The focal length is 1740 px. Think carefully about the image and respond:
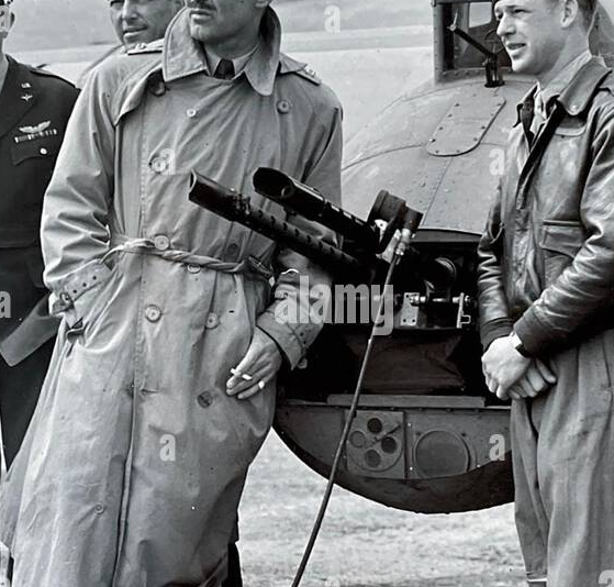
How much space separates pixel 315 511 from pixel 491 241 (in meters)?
5.33

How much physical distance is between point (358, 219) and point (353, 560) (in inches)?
153

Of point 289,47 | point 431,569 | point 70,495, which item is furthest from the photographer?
point 289,47

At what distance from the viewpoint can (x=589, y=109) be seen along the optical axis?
14.8 ft

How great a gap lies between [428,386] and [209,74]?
1.09 meters

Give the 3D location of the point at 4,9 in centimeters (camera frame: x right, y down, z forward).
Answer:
(-101, -95, 585)

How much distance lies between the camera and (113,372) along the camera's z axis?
4.80 m

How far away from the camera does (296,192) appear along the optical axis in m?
4.65

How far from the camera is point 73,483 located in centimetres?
476

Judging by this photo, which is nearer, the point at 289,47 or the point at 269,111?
the point at 269,111

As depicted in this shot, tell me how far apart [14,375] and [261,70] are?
1.49m

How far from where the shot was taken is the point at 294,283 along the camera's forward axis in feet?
16.0

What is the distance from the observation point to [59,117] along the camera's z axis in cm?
593

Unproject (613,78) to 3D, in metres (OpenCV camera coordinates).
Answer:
(1.04, -0.73, 5.91)

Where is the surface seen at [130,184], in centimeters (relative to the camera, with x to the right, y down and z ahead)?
(-50, -31, 493)

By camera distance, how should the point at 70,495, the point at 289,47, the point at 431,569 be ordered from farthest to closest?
1. the point at 289,47
2. the point at 431,569
3. the point at 70,495

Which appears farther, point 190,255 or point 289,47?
point 289,47

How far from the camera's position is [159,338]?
15.7 ft

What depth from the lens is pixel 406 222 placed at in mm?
4843

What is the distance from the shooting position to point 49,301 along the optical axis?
5.34 metres

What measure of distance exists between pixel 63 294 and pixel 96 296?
92 mm

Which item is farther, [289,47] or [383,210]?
[289,47]

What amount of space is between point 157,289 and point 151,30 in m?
1.50
